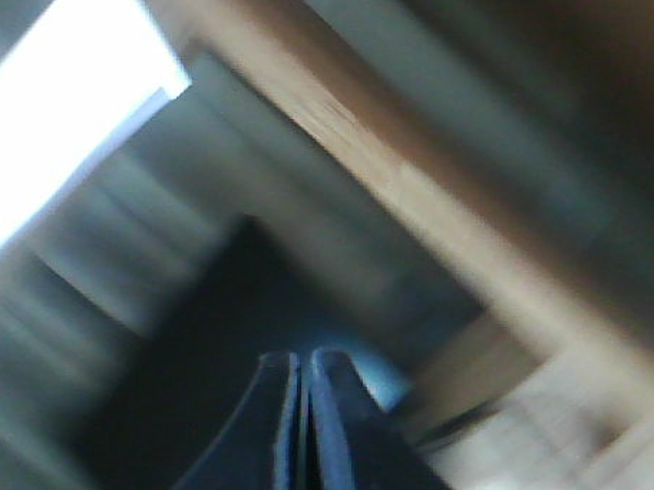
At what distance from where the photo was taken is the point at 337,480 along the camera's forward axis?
3.20 inches

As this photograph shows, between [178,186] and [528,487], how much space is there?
58.1 centimetres

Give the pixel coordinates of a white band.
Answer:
(16, 179)

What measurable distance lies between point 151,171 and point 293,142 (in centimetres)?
20.7

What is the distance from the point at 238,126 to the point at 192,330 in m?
0.341

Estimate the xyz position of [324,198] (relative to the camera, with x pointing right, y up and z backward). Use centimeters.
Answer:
(-0.2, 5.9, -89.0)

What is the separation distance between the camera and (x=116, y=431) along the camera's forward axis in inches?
27.38

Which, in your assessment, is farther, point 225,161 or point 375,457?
point 225,161

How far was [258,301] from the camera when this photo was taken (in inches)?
24.55

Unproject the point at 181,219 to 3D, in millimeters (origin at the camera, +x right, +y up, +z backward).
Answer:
(-170, 29, -824)

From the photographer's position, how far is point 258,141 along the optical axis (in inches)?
36.26

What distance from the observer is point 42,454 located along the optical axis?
3.025ft

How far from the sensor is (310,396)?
0.105 metres

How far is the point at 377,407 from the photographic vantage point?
0.320 feet

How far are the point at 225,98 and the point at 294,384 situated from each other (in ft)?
2.839

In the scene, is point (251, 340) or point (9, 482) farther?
point (9, 482)

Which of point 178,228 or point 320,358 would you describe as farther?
point 178,228

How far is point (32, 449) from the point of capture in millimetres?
905
